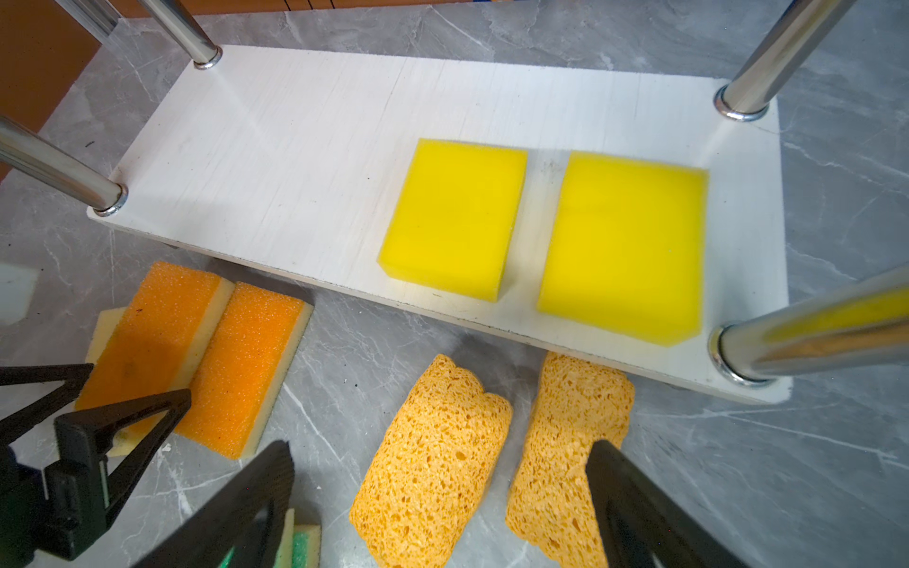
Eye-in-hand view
Q: Which side edge of the image is the orange-topped sponge at <238, 379> not close to, left or right?
A: Right
Q: Would a small rightward shift of the gripper, as seen by the wrist camera, take it toward or away from the bright yellow sponge at <623, 277>?
A: Toward
Q: If the bright yellow sponge at <623, 277> gets picked up only if it is not closer to the camera than the orange-topped sponge at <238, 379>, does the bright yellow sponge at <623, 277> get picked up?
A: No
Q: Cutting the print down the middle and keeping only the right piece, would you still have most of the orange-topped sponge at <238, 379>?
A: No
Q: Scanning upward from the bottom edge of the image, which of the orange-topped sponge at <238, 379> or the bright yellow sponge at <623, 277> do you hit last?
A: The bright yellow sponge
Q: Is it false that the orange-topped sponge at <238, 379> is closer to the camera than the bright yellow sponge at <623, 277>?
A: Yes
